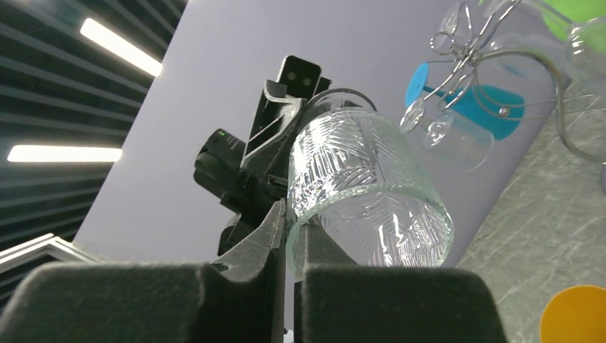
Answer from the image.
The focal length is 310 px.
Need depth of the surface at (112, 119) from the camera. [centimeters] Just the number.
277.5

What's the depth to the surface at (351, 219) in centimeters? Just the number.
16.3

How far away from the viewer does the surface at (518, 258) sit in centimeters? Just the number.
58.1

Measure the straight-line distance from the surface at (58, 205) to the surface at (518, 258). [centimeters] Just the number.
343.4

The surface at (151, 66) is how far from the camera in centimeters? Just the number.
269.6

